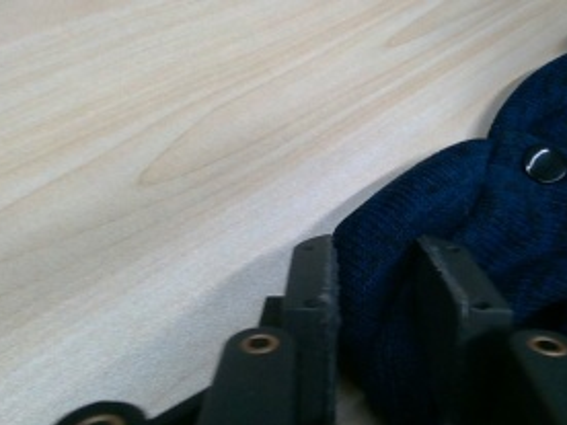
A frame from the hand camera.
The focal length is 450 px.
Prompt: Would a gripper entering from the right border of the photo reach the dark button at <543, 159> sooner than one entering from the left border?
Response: yes

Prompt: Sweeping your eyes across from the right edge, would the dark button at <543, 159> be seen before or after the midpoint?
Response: before

